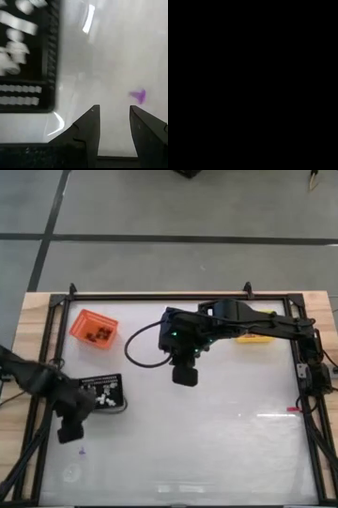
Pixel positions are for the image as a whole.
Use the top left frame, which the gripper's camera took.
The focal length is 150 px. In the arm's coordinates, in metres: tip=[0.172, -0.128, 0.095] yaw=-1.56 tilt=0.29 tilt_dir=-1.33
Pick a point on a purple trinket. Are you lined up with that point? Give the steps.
Purple trinket: at (138, 95)
Where the gripper would land: (88, 78)
Offset right in the image ~ 0.079 m
Offset up in the image ~ -0.032 m
Image right, in the arm's axes = (cos(yaw), sin(yaw)) = (cos(-1.56), sin(-1.56)) = (0.011, -1.000)
Image up, in the arm's axes = (-sin(yaw), cos(yaw)) = (1.000, 0.011)
Move = offset right * image right + offset up * image up = 0.079 * (0.011, -1.000) + (-0.032) * (1.000, 0.011) = (-0.031, -0.079) m
Goal = tip + move = (0.172, -0.128) + (-0.031, -0.079) = (0.141, -0.207) m
Distance to move = sqrt((-0.031)**2 + (-0.079)**2) = 0.085 m
Lined up (within 0.02 m)? 0.085 >= 0.02, so no
